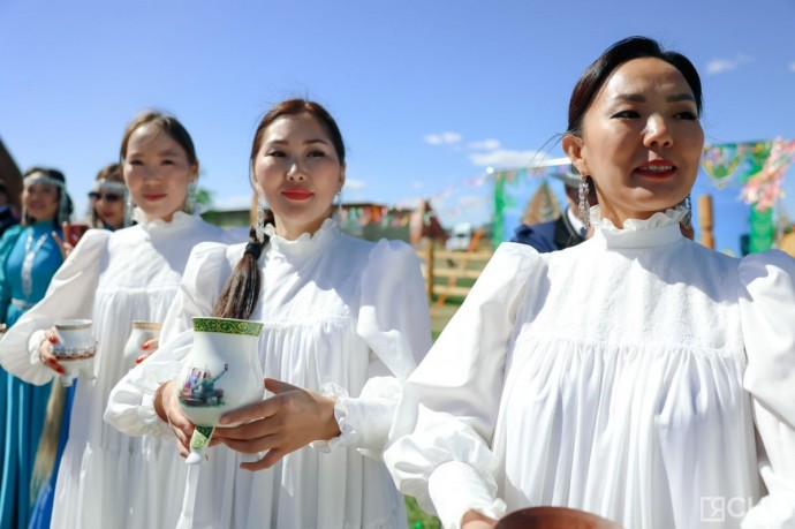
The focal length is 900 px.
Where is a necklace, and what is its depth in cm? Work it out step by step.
Position in the image: (30, 262)
Endpoints: (25, 296), (32, 231)
Size in pixels = sqrt((32 - 25)^2 + (296 - 231)^2) = 65 px
Real size: about 22.2 cm
Depth = focal length * real size / size in pixels = 900 * 22.2 / 65 = 307.4 cm
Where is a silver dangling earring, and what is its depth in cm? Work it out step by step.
Position in the image: (584, 202)
Endpoints: (583, 174), (587, 228)
Size in pixels = sqrt((587 - 583)^2 + (228 - 174)^2) = 54 px
Real size: about 9.0 cm
Depth = focal length * real size / size in pixels = 900 * 9.0 / 54 = 150.0 cm
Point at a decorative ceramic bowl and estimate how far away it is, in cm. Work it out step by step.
Position in the image: (219, 375)
Endpoints: (189, 463), (237, 319)
Size in pixels = sqrt((237 - 189)^2 + (463 - 319)^2) = 152 px
Real size: about 23.4 cm
Depth = focal length * real size / size in pixels = 900 * 23.4 / 152 = 138.6 cm
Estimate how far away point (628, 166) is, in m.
1.345
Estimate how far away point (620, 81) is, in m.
1.371
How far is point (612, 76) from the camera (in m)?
1.388
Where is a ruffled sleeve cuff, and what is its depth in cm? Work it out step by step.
Position in the image: (340, 418)
Endpoints: (335, 447), (339, 386)
Size in pixels = sqrt((339 - 335)^2 + (447 - 386)^2) = 61 px
Real size: about 10.2 cm
Depth = focal length * real size / size in pixels = 900 * 10.2 / 61 = 150.5 cm
